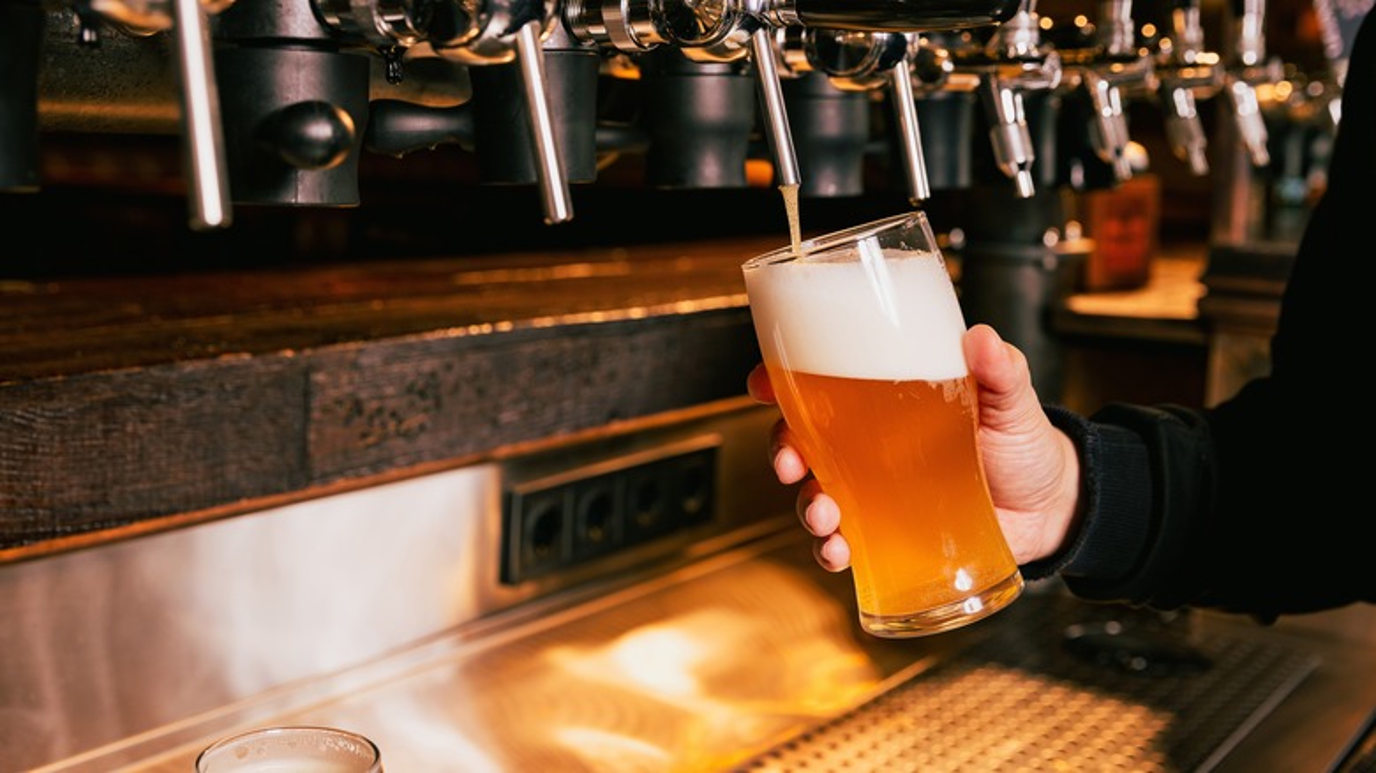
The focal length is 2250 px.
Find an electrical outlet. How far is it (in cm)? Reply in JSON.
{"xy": [605, 507], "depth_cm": 160.5}
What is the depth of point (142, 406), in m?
1.255
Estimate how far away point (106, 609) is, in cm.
128.7
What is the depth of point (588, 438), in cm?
157.4
